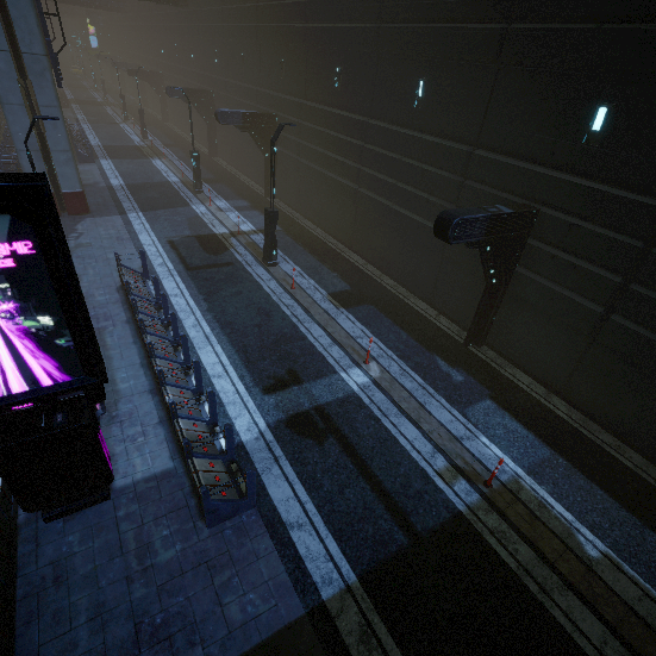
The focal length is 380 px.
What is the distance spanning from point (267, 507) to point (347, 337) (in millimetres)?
6683

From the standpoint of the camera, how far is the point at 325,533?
7490mm

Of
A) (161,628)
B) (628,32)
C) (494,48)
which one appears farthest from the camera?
(494,48)

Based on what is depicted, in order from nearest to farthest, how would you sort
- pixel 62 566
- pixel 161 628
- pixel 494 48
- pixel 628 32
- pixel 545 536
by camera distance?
pixel 161 628, pixel 62 566, pixel 545 536, pixel 628 32, pixel 494 48

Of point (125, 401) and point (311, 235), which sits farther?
point (311, 235)

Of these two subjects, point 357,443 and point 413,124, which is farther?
point 413,124

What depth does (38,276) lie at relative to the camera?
17.1ft

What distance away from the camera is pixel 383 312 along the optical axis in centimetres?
1499

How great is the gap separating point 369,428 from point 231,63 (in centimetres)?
2922

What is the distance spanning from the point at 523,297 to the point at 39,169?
21.4 meters

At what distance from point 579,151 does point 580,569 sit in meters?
10.0

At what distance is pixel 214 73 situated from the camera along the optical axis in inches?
1232

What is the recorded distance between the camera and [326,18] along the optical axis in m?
17.6

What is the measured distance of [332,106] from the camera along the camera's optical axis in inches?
759

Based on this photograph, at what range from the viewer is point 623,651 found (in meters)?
6.26

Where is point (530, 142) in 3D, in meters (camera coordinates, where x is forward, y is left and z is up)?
(11.13, -5.88, 5.38)

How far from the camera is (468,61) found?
1231cm

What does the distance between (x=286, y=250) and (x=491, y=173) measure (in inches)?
394

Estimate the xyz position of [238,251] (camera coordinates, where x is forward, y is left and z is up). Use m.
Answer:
(18.30, 4.22, 3.57)

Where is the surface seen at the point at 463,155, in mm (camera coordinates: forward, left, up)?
(12891, -4558, 5766)

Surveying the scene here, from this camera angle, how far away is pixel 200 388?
10.1 metres

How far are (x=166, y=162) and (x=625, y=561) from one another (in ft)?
114

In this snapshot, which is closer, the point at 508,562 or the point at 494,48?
the point at 508,562
